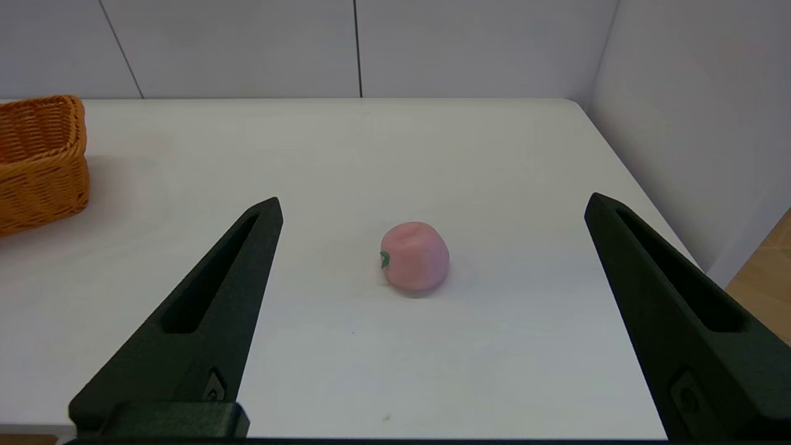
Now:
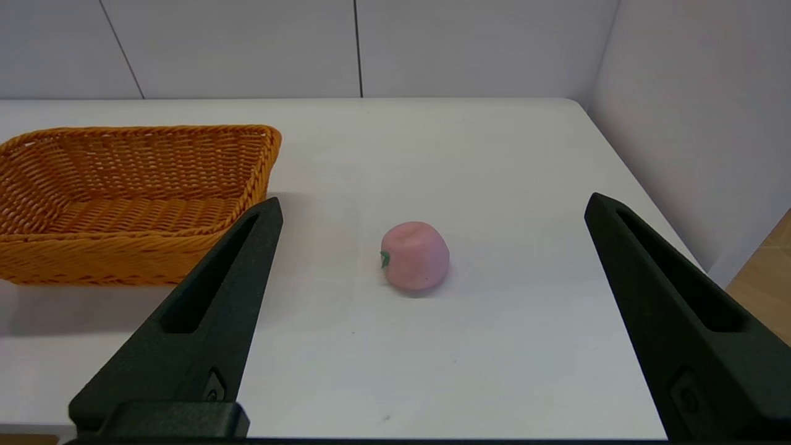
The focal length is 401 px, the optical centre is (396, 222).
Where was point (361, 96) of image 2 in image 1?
[360, 96]
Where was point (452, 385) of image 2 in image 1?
[451, 385]
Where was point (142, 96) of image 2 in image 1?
[141, 96]
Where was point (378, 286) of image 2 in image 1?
[378, 286]
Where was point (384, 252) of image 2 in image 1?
[384, 252]
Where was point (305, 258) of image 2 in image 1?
[304, 258]
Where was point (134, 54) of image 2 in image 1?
[132, 54]
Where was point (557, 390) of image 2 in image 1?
[557, 391]
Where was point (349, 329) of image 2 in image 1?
[348, 330]
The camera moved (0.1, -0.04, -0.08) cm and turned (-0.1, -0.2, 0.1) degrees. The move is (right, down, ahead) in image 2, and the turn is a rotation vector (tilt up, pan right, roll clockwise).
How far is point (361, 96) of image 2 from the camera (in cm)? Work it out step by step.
Match in image 1: (360, 96)
Lens distortion: small
Without the rotation = (360, 96) rotated by (0.1, 0.2, -0.1) degrees = (361, 95)
Parallax in y = 95 − 96 = -1 px, too small to triangulate
Depth ≈ 68.6 cm
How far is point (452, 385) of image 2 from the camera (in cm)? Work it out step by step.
Match in image 1: (451, 385)
Lens distortion: small
Without the rotation = (451, 385) rotated by (0.1, 0.2, -0.1) degrees = (453, 384)
Parallax in x = 453 − 452 = 1 px, too small to triangulate
Depth ≈ 28.4 cm
